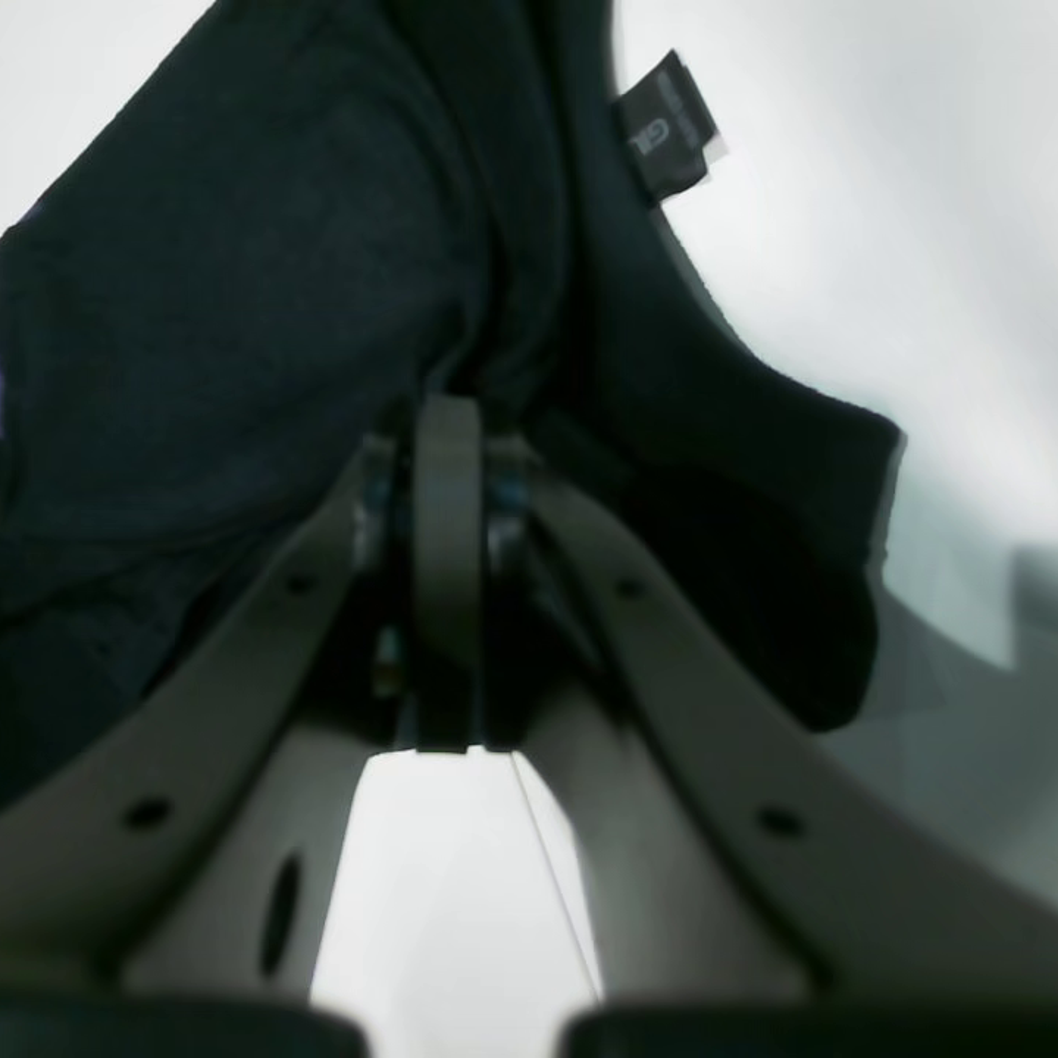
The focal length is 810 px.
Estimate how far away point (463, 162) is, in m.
0.189
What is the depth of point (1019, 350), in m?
0.151
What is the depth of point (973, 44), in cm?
14.7
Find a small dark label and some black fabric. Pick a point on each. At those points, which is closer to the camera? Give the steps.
Small dark label: at (670, 124), depth ~ 17.4 cm
Black fabric: at (222, 338), depth ~ 22.8 cm
Depths: 17.4 < 22.8
Closer: small dark label
